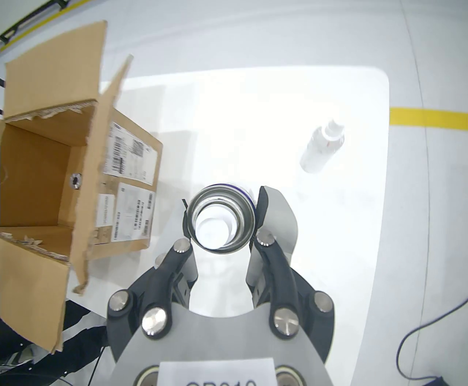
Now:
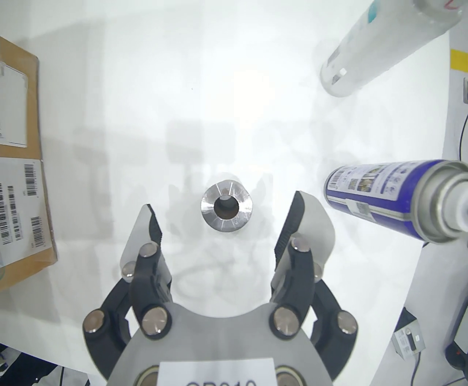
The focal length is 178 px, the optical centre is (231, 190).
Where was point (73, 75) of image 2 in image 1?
[180, 154]
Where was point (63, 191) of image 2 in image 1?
[163, 209]
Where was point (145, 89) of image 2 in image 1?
[213, 164]
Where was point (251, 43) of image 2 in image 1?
[265, 146]
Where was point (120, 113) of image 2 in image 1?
[199, 174]
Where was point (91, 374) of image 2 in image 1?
hidden
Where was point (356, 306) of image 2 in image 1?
hidden
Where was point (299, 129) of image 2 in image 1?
[288, 188]
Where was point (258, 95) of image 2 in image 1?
[267, 170]
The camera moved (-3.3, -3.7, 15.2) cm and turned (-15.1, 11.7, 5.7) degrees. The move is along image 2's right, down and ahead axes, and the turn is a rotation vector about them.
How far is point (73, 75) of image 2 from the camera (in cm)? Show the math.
Same point in image 1: (180, 154)
Lens distortion: too large to triangulate
Estimated depth ≈ 17.0 cm
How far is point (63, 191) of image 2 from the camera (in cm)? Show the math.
Same point in image 1: (163, 209)
Lens distortion: too large to triangulate
Estimated depth ≈ 18.8 cm
